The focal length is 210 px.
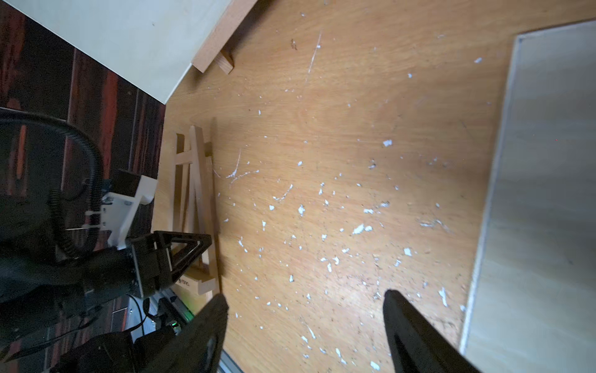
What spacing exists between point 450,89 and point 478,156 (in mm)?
54

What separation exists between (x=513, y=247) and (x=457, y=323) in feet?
0.211

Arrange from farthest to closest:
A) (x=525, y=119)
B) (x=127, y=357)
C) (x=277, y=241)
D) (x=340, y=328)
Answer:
(x=127, y=357)
(x=277, y=241)
(x=340, y=328)
(x=525, y=119)

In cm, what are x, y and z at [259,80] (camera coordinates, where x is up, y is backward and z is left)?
(14.4, -30.6, 5.8)

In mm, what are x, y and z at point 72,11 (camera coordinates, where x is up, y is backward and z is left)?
(219, -281, 306)

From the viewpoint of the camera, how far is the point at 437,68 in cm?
17.1

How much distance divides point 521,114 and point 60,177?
2.506 ft

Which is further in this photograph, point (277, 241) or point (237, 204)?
point (237, 204)

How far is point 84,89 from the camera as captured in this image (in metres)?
0.467

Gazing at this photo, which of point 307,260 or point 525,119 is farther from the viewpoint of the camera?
point 307,260

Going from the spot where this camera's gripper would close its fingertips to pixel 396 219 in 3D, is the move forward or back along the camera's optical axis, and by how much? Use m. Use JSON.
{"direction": "forward", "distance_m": 0.090}

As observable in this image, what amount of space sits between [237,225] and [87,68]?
1.656 ft

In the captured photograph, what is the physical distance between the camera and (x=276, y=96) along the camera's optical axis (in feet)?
0.928

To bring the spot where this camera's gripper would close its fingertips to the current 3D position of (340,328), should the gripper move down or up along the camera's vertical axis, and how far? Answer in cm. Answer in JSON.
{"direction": "down", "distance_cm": 8.4}

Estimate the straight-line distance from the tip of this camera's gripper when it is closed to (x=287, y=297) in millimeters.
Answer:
178

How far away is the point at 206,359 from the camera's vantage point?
0.267 ft

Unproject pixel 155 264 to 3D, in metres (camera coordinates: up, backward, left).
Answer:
(-0.086, -0.242, 0.167)

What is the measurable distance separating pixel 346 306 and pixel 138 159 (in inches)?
24.56

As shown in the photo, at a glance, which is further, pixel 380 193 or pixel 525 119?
pixel 380 193

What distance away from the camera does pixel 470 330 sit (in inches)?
5.84

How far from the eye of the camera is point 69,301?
0.204m

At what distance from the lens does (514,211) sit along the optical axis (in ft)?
0.451

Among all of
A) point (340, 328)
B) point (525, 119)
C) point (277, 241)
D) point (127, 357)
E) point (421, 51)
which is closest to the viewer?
point (525, 119)

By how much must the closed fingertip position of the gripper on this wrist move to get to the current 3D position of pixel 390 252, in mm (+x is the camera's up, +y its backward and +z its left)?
(-4, -91, -76)

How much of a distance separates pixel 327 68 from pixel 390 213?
0.534 ft

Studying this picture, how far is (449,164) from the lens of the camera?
0.536 ft

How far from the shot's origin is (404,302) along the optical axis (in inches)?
3.42
